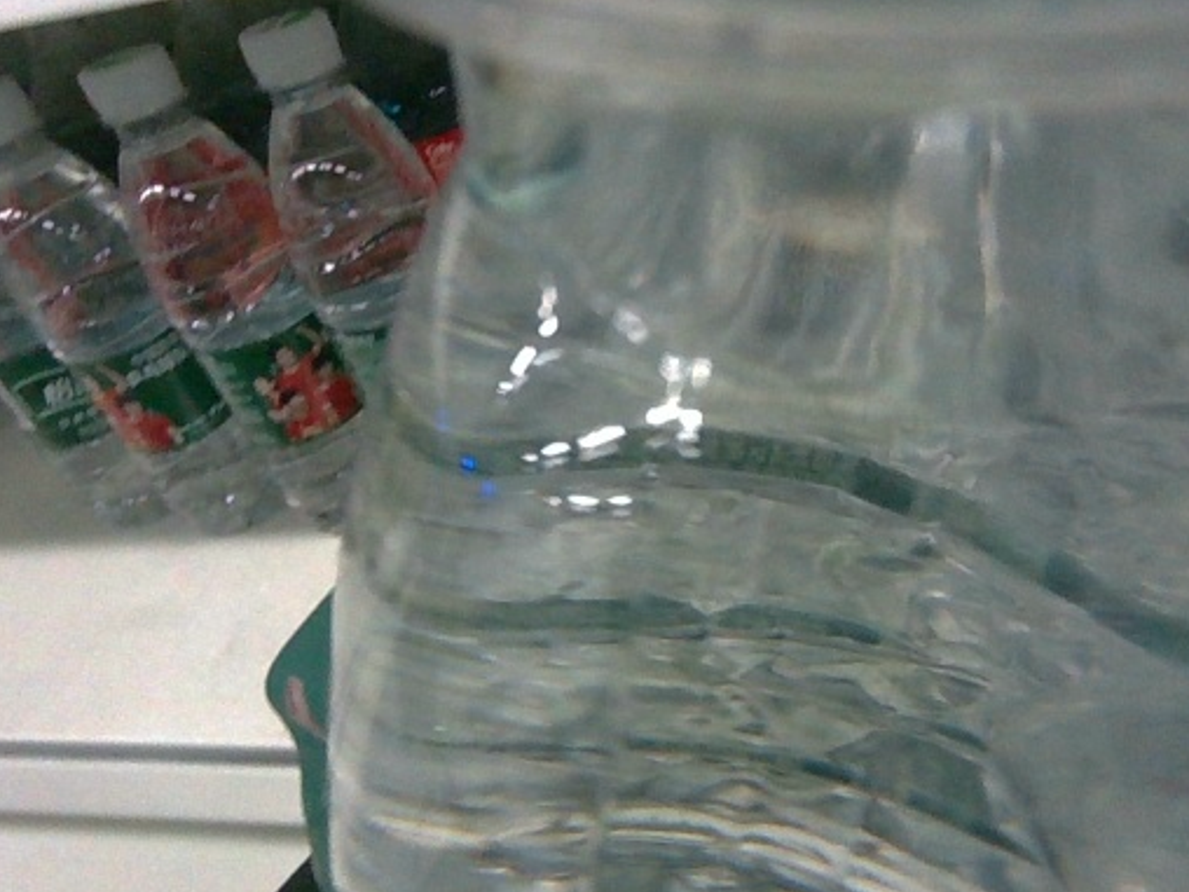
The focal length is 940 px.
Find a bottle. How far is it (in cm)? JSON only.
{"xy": [204, 223], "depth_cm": 35.6}
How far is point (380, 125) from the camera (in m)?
0.34
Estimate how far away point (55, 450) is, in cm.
45.7
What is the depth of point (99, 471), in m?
0.47
